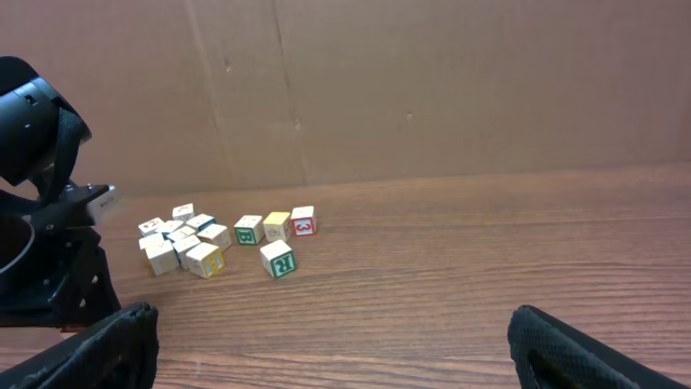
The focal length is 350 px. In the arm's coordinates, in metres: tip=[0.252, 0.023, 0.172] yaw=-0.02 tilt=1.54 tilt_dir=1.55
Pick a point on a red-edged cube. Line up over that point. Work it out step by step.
Red-edged cube: pixel (305, 222)
Spot straight below the gripper: below the picture
Gap right in the picture ≈ -0.075 m
Gap up in the picture ≈ 0.348 m
Picture right, in the arm's axes = (cos(yaw), sin(yaw)) = (cos(-0.02), sin(-0.02)) = (1.000, -0.020)
Picture up, in the arm's axes = (-sin(yaw), cos(yaw)) = (0.020, 1.000)
Move = gap right · picture right + gap up · picture up = -0.075 · (1.000, -0.020) + 0.348 · (0.020, 1.000) = (-0.068, 0.349) m
Goal = tip + move = (0.252, 0.023) + (-0.068, 0.349) = (0.184, 0.372) m
Length of the move = √((-0.068)² + 0.349²) = 0.356 m
Lined up before moving (within 0.02 m)? 0.356 ≥ 0.02, so no
